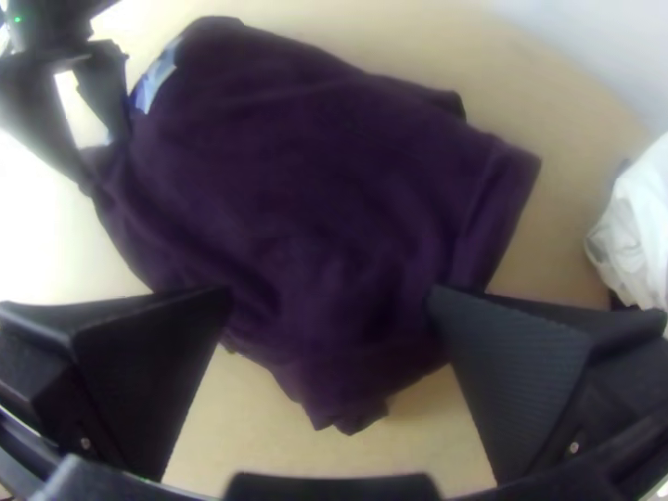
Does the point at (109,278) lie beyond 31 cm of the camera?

No

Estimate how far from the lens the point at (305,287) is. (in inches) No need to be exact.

6

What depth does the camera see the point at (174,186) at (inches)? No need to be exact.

7

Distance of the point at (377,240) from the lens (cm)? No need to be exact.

15

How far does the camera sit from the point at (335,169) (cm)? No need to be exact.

16

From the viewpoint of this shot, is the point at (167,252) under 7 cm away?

No

